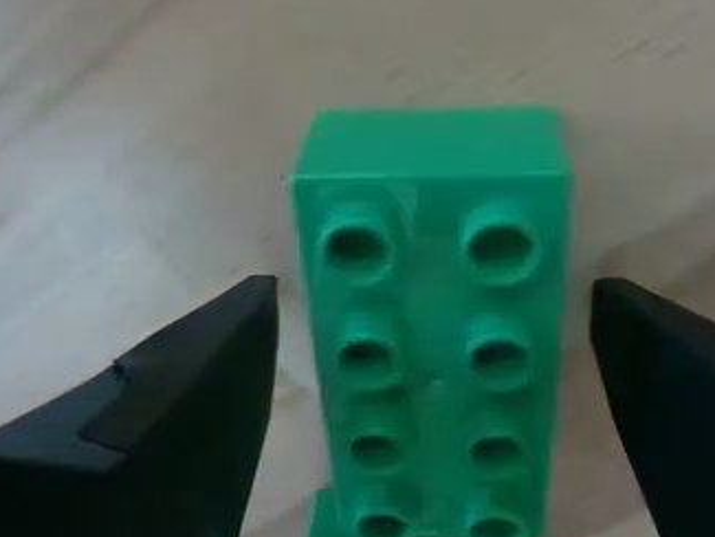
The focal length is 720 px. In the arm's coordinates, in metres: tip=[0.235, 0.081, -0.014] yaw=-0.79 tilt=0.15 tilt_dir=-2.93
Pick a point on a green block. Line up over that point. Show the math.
Green block: at (432, 190)
Where the gripper would land: (451, 313)
Offset right in the image: about -0.003 m
Offset up in the image: about 0.030 m
Image right, in the arm's axes = (cos(yaw), sin(yaw)) = (cos(-0.79), sin(-0.79)) = (0.704, -0.710)
Image up, in the arm's axes = (-sin(yaw), cos(yaw)) = (0.710, 0.704)
Move = offset right * image right + offset up * image up = -0.003 * (0.704, -0.710) + 0.030 * (0.710, 0.704) = (0.019, 0.023) m
Goal = tip + move = (0.235, 0.081) + (0.019, 0.023) = (0.254, 0.104) m
Length of the move = sqrt(0.019^2 + 0.023^2) = 0.030 m
Lined up before moving (within 0.02 m)? 0.030 >= 0.02, so no
